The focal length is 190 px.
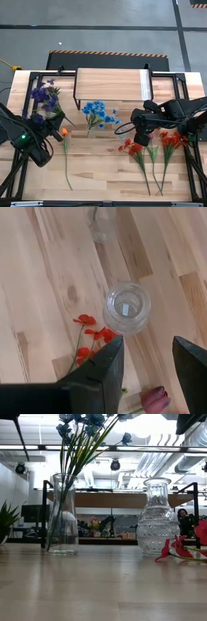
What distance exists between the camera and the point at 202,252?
33.8 cm

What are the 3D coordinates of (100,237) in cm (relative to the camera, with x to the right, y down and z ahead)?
(-0.5, -13.9, 35.9)

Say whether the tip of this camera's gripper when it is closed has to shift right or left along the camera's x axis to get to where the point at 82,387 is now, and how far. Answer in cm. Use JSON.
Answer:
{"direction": "left", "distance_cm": 3.3}

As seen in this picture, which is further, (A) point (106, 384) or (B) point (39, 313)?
(B) point (39, 313)

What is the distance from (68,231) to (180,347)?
34.3cm

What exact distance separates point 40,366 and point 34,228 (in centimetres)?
25.4

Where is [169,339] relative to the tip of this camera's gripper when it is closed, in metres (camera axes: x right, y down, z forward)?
(0.093, 0.034, 0.218)

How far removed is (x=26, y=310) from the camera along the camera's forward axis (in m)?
0.354

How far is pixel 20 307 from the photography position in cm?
35.6

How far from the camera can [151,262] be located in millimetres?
345

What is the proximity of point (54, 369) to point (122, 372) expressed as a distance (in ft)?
0.882

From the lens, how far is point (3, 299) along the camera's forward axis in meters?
0.361

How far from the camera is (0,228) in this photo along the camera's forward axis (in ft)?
1.242

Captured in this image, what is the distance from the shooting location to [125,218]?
14.17 inches

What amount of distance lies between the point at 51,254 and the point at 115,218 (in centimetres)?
14.0

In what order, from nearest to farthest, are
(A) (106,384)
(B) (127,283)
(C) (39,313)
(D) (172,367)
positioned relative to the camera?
(A) (106,384), (B) (127,283), (D) (172,367), (C) (39,313)

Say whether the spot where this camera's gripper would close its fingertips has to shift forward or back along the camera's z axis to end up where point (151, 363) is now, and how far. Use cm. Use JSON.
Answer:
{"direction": "forward", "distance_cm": 21.6}

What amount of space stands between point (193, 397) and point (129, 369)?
0.853 feet

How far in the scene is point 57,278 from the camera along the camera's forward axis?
0.357 meters

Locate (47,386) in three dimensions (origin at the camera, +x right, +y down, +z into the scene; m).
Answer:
(-0.010, 0.014, 0.037)

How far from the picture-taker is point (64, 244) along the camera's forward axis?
1.194ft

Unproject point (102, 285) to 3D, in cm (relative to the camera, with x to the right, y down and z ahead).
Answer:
(0.0, -4.6, 34.8)

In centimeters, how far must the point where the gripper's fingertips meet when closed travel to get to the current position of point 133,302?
10.7

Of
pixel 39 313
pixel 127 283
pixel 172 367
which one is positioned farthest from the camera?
pixel 39 313

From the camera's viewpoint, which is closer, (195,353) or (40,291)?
(195,353)

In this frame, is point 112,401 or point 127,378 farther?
point 127,378

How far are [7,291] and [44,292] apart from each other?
0.212ft
